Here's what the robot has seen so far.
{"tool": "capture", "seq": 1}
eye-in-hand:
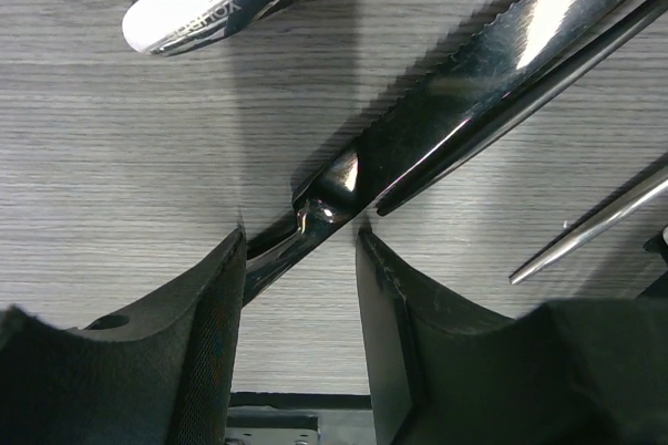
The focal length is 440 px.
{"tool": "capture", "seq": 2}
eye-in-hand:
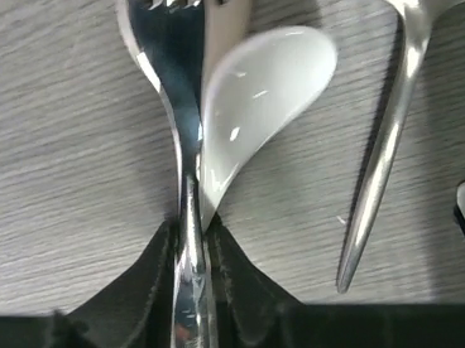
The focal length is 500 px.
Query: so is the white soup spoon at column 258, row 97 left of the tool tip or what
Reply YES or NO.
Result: NO
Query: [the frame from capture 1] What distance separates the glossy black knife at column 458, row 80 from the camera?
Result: approximately 4 in
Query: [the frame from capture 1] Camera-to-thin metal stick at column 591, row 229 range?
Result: approximately 5 in
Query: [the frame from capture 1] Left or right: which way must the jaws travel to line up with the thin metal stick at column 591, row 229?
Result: right
